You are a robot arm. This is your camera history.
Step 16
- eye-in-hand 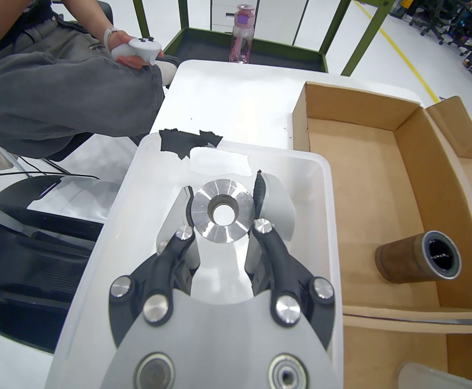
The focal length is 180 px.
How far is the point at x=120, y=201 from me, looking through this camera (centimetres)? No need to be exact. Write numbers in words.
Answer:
Sixteen centimetres.
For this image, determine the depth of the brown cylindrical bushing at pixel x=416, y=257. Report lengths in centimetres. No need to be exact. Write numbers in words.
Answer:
Seventeen centimetres.
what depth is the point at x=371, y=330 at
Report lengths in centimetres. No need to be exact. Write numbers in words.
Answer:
Nineteen centimetres.
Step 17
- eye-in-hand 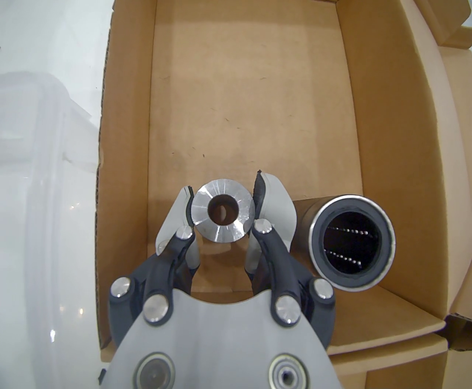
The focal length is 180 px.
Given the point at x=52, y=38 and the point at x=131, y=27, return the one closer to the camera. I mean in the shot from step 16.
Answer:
The point at x=52, y=38.
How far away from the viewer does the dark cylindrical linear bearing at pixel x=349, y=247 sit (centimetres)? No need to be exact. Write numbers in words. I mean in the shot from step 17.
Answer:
Eleven centimetres.
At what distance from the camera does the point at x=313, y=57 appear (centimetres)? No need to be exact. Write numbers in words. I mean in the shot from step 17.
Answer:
Eighteen centimetres.
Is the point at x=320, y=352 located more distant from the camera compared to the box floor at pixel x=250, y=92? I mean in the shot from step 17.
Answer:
No.
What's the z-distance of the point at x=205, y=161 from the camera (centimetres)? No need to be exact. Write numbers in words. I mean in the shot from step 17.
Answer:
Sixteen centimetres.
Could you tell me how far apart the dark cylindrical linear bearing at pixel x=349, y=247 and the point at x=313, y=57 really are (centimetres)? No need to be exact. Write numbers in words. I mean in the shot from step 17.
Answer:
Nineteen centimetres.
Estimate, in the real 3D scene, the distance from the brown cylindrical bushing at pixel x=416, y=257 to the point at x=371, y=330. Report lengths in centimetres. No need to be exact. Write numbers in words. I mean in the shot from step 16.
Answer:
Ten centimetres.
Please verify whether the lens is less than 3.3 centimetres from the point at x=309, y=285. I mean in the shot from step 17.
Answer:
No.
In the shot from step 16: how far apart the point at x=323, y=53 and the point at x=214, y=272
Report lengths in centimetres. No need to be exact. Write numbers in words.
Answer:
Ninety-eight centimetres.
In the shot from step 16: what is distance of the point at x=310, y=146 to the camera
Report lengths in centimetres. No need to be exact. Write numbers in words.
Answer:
Thirty-one centimetres.
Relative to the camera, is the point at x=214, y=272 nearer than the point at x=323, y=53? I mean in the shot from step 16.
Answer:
Yes.
